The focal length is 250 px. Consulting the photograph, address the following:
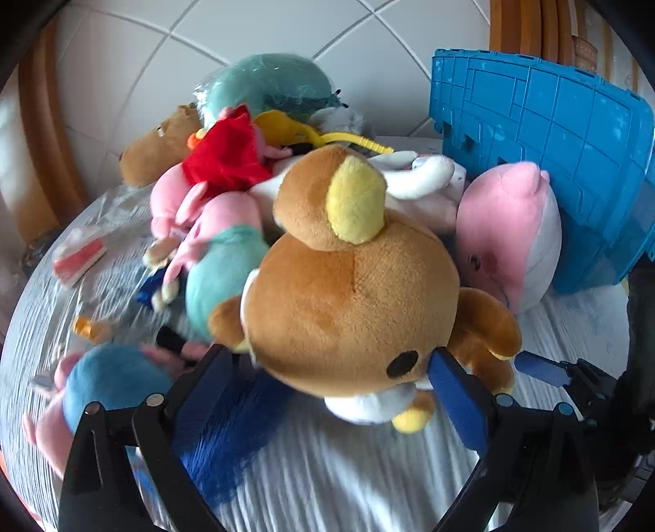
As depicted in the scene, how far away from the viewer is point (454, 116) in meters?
0.400

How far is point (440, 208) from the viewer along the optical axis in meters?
0.240

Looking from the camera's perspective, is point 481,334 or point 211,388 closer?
point 211,388

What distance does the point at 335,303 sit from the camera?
84mm

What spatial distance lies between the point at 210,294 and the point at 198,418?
0.122 metres

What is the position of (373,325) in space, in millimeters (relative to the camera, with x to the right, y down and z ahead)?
(16, 16, 83)

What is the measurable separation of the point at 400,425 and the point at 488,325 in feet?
0.290

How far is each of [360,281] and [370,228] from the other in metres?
0.018

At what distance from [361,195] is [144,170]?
2.033 ft

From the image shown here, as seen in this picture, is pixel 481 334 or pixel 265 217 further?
pixel 265 217

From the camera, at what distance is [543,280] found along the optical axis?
16.5 cm

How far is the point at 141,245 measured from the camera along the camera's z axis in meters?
0.333

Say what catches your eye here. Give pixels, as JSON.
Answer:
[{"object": "blue crate", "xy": [573, 172]}]

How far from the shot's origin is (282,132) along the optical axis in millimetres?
286

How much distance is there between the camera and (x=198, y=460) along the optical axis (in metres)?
0.111

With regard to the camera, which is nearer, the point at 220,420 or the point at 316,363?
the point at 316,363

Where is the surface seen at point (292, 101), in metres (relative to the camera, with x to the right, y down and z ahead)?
(-0.057, -0.294, 0.345)

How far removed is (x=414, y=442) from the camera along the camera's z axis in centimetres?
15.8
